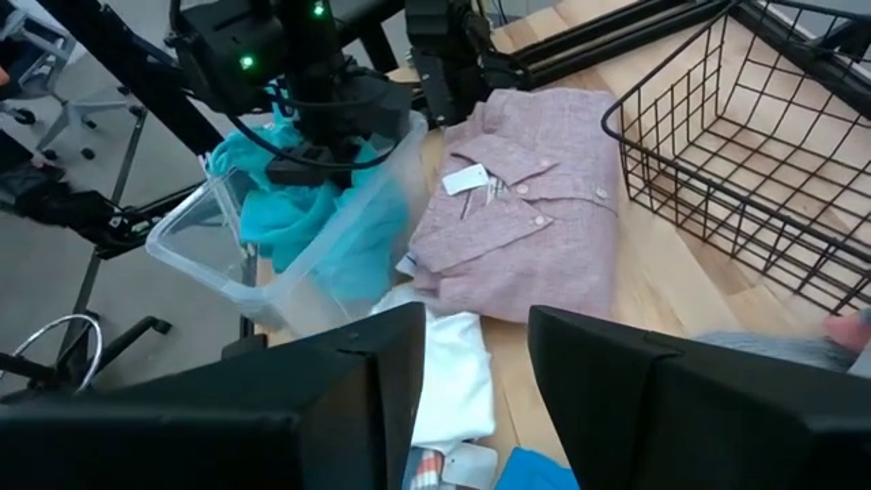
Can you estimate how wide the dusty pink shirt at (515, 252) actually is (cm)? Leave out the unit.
19.7
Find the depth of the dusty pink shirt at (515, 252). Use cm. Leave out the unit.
42.9
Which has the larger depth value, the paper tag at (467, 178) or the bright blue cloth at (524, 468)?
paper tag
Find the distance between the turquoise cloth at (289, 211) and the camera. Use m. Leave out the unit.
0.424
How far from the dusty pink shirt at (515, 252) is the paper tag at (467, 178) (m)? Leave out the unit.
0.119
